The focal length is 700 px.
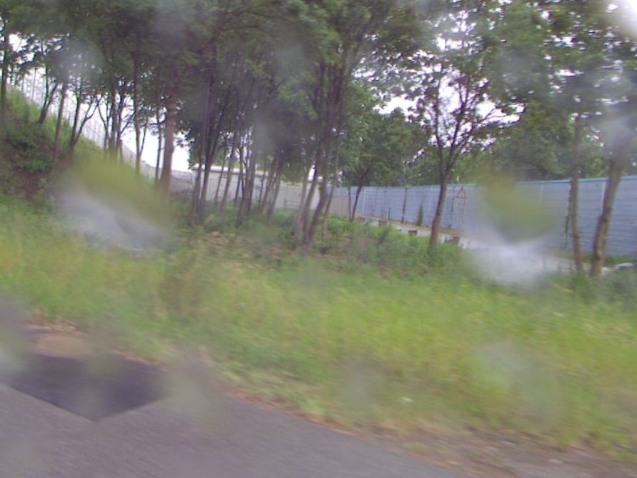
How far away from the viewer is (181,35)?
34.8 feet

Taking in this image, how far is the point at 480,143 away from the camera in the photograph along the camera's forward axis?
27399 mm

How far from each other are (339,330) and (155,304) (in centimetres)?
191

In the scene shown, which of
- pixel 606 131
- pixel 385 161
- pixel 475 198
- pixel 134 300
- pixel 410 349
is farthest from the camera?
pixel 475 198

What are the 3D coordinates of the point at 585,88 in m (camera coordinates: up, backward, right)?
(2.46, -12.48, 4.43)

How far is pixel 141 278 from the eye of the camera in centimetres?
769

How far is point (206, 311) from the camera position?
699 cm

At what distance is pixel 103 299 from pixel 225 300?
136cm

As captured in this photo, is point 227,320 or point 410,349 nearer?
point 410,349

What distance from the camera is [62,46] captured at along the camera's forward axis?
1500 centimetres

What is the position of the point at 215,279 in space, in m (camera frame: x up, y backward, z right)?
(-0.42, -7.44, -1.10)

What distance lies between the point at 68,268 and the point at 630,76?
932 centimetres

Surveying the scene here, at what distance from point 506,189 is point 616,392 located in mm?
49715

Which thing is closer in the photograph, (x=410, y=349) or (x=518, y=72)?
(x=410, y=349)

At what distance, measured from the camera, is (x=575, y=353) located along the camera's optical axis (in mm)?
6930

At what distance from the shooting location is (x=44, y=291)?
668 cm

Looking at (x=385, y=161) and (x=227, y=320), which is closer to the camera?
(x=227, y=320)

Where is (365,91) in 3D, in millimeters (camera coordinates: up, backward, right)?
(5060, -25237, 1602)

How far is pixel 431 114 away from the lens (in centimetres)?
2744

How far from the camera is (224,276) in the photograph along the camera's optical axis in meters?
7.28

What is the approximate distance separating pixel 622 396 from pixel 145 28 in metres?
7.26

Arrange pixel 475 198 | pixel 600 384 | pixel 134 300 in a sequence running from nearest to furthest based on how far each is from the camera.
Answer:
pixel 600 384 < pixel 134 300 < pixel 475 198

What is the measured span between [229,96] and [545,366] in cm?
2759
